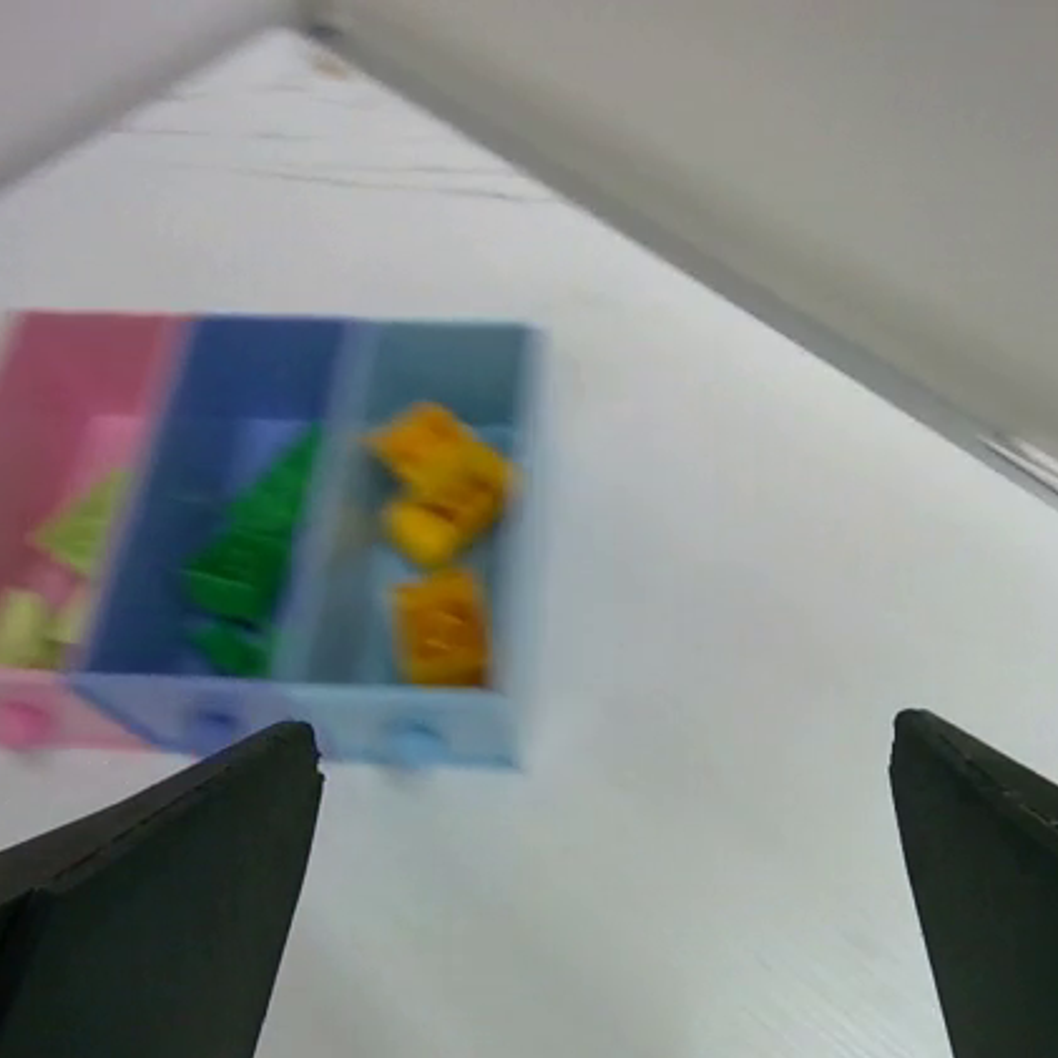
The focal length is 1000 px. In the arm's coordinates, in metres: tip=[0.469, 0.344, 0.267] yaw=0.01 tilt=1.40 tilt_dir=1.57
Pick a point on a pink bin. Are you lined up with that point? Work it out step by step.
Pink bin: at (76, 388)
Going straight down, the gripper lands at: (622, 998)
Gap right in the picture ≈ -0.246 m
Gap up in the picture ≈ 0.255 m
Picture right, in the arm's axes = (cos(yaw), sin(yaw)) = (cos(0.01), sin(0.01)) = (1.000, 0.010)
Picture up, in the arm's axes = (-sin(yaw), cos(yaw)) = (-0.010, 1.000)
Move = gap right × picture right + gap up × picture up = -0.246 × (1.000, 0.010) + 0.255 × (-0.010, 1.000) = (-0.249, 0.253) m
New position = tip + move = (0.469, 0.344) + (-0.249, 0.253) = (0.220, 0.597) m
Length of the move = √((-0.249)² + 0.253²) = 0.355 m
Lined up (within 0.02 m)? 0.355 ≥ 0.02, so no
